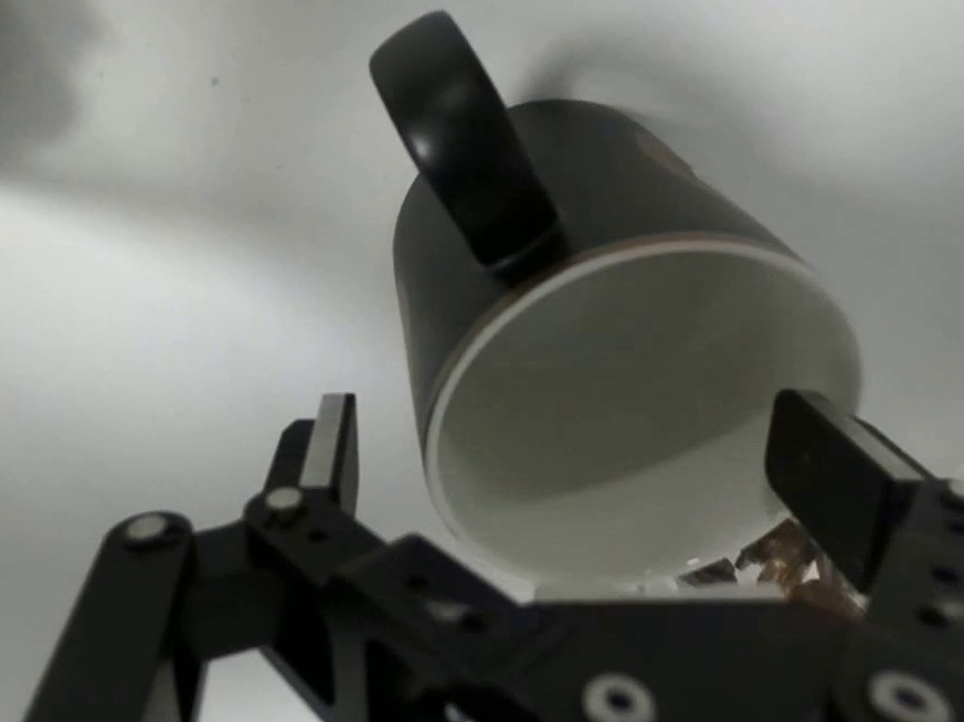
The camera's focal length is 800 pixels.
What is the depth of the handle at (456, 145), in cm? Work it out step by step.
Actual size ≈ 1.6 cm
Edges: (417, 166), (508, 118)
Apparent size = √((508 - 417)² + (166 - 118)²) = 103 px
Distance = focal length × actual size / apparent size = 800 × 1.6 / 103 = 12.4 cm
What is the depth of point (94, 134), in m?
0.21
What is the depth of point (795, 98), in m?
0.22
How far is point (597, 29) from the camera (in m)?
0.20
